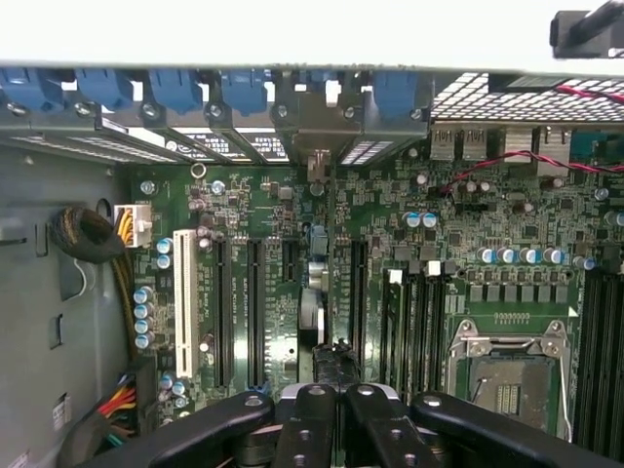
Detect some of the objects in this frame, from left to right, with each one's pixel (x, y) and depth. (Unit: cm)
blue plastic clip: [35, 89]; 10.3 cm
black cable bundle: [81, 233]; 16.8 cm
blue plastic clip: [113, 90]; 10.5 cm
white power connector: [140, 225]; 20.8 cm
blue capacitor: [142, 311]; 22.3 cm
blue capacitor: [143, 294]; 22.4 cm
blue capacitor: [164, 246]; 22.2 cm
blue plastic clip: [179, 92]; 10.4 cm
white PCI slot: [185, 265]; 21.6 cm
black expansion slot: [222, 314]; 23.2 cm
blue plastic clip: [245, 92]; 10.5 cm
black memory slot: [255, 278]; 22.9 cm
black expansion slot: [290, 247]; 22.6 cm
blue plastic clip: [316, 79]; 11.0 cm
black memory slot: [359, 249]; 22.7 cm
blue plastic clip: [393, 92]; 10.6 cm
black memory slot: [418, 369]; 23.5 cm
black memory slot: [436, 349]; 23.4 cm
green motherboard: [474, 292]; 23.0 cm
black expansion slot: [599, 411]; 23.9 cm

